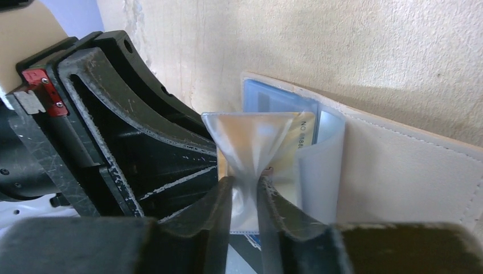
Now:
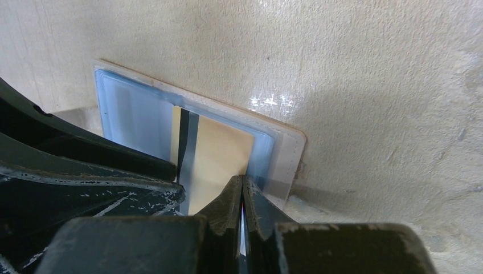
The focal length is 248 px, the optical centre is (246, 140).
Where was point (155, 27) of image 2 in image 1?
[304, 27]
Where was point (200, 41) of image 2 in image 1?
[352, 47]
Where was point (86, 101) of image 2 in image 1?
[218, 87]
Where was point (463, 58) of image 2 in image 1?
out of view
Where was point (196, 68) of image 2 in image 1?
[339, 74]
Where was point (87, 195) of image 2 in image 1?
moved
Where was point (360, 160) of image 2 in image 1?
out of view
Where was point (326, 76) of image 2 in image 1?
out of view
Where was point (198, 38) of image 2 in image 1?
[350, 43]
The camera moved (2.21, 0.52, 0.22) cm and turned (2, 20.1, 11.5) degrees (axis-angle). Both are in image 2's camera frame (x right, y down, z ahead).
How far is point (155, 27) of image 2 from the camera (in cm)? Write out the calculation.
In image 1: (304, 27)
Lens distortion: small
Without the rotation = (304, 27) rotated by (-2, -20.1, -11.5) degrees = (194, 37)
Parallax in x = 194 - 155 = 39 px
Pixels from centre = 194 - 246 = -52 px
Depth = (focal length · move right - pixels from centre · move ahead) / parallax = (248 · 2.21 - (-52) · 0.22) / 39 = (548.08 - (-11.44)) / 39 = 559.52 / 39 = 14.3 cm
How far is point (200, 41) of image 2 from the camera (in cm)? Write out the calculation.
In image 1: (352, 47)
Lens distortion: small
Without the rotation = (352, 47) rotated by (-2, -20.1, -11.5) degrees = (241, 53)
Parallax in x = 241 - 200 = 41 px
Pixels from centre = 241 - 246 = -5 px
Depth = (focal length · move right - pixels from centre · move ahead) / parallax = (248 · 2.21 - (-5) · 0.22) / 41 = (548.08 - (-1.1)) / 41 = 549.18 / 41 = 13.4 cm
